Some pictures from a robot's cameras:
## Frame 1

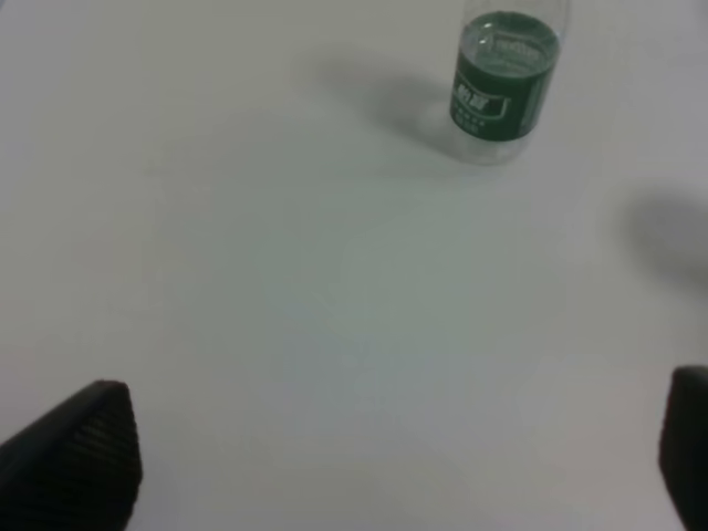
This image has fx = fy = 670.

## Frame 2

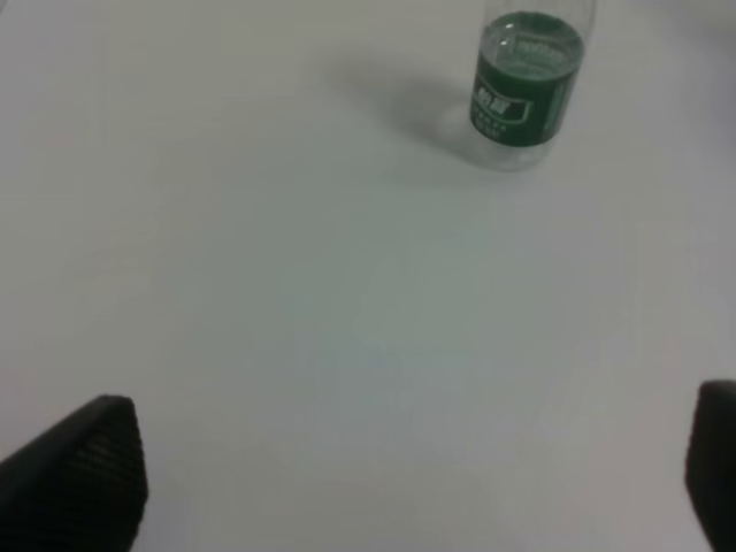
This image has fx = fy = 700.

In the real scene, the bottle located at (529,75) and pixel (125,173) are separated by 24.4 centimetres, point to point.
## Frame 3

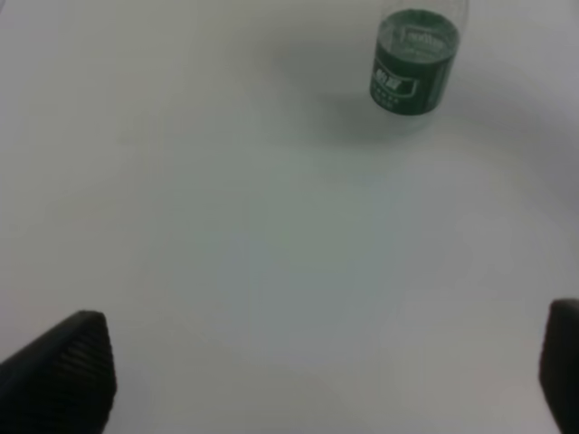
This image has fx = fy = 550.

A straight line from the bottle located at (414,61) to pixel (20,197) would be 28.9 centimetres long.
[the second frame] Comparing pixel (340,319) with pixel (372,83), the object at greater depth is pixel (372,83).
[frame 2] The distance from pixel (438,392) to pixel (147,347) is 14.7 centimetres.
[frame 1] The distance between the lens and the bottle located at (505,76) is 37.3 centimetres.
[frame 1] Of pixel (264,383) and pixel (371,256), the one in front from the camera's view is pixel (264,383).
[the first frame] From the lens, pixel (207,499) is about 30.1 centimetres away.
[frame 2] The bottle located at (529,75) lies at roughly 37.3 centimetres from the camera.
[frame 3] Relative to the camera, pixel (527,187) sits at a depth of 40.8 centimetres.
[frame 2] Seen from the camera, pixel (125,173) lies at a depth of 42.8 centimetres.
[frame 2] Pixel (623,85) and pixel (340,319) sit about 27.9 centimetres from each other.
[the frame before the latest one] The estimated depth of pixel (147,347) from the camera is 35.2 centimetres.
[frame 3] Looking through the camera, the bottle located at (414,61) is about 37.2 centimetres away.
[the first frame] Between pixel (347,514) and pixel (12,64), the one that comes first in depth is pixel (347,514).
